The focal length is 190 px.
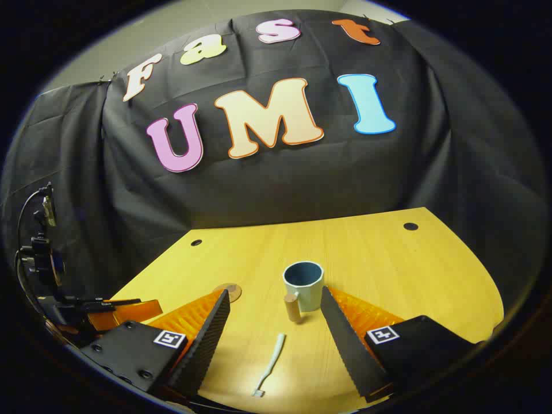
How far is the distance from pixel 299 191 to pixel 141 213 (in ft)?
2.55

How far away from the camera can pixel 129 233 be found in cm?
79.2

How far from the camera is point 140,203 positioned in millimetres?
737

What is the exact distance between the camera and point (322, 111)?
596 millimetres

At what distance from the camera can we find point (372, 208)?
68.8cm

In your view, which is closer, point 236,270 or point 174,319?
point 174,319

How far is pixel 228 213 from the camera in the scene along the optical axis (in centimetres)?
79.7

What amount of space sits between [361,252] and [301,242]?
203 mm

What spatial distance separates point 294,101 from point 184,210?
71.9cm

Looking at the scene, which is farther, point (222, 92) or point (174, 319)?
point (222, 92)

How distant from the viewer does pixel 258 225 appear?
799 millimetres

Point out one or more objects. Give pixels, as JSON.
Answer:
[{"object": "white toothbrush", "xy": [273, 360]}, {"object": "cup", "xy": [302, 285]}, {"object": "coaster", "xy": [232, 290]}]

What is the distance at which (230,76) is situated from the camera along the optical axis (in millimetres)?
555

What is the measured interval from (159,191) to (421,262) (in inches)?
40.46

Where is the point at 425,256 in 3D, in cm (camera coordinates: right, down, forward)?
(38.8, 14.2, 34.5)

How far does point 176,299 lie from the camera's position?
383mm

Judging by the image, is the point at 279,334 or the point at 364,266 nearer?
the point at 279,334

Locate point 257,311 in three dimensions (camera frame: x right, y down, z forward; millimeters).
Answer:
(-39, 248, 327)
